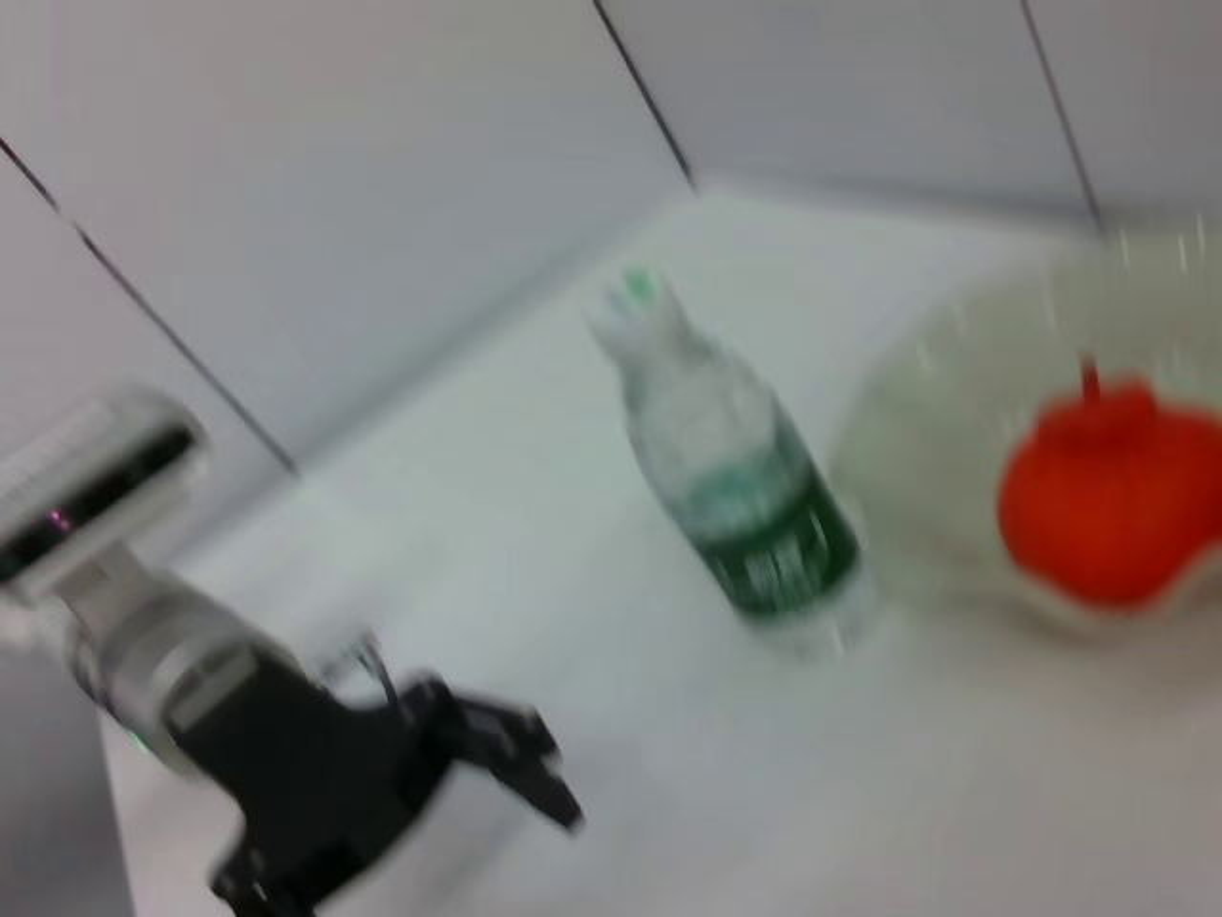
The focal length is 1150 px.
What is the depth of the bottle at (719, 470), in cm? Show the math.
Real size ≈ 5.9 cm
Edge pixels: (663, 507), (795, 422)
Apparent size = √((795 − 663)² + (507 − 422)²) = 157 px
Depth = focal length × real size / apparent size = 1150 × 5.9 / 157 = 43.2 cm
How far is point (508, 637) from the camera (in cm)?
59.6
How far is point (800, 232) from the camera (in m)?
0.80
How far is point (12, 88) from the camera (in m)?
0.77
